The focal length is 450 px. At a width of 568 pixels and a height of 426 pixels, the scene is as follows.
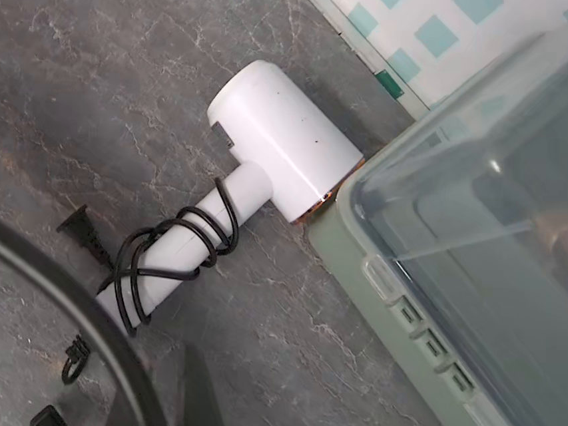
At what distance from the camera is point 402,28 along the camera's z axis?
1.522 ft

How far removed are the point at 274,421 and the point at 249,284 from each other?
93 mm

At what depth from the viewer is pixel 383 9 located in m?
0.465

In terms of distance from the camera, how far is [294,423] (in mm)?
376

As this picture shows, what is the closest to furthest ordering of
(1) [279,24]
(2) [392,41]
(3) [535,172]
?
(3) [535,172], (1) [279,24], (2) [392,41]

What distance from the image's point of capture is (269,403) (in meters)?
0.373

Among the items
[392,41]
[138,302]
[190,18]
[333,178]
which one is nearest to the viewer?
[138,302]

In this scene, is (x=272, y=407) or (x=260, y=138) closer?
(x=260, y=138)

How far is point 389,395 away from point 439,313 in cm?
13.3

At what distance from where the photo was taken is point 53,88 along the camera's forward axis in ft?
1.182

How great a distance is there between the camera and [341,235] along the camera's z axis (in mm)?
330

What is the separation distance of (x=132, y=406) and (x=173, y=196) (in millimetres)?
314

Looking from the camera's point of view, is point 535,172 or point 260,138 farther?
point 260,138

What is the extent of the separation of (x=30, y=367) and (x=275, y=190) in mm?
225

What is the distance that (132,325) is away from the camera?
308 millimetres

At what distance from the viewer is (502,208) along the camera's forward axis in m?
0.231

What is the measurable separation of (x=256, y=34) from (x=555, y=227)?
0.977ft

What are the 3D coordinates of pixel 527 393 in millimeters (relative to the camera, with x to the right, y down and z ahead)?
(115, 81, 287)

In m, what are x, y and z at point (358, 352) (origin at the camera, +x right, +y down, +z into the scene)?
(0.051, 0.099, 0.404)

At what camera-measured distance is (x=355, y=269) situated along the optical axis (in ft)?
1.135

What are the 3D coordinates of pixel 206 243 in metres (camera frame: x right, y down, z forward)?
(-0.057, 0.020, 0.326)

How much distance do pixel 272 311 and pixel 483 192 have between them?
0.200 meters

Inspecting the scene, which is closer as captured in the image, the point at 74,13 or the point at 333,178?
the point at 333,178
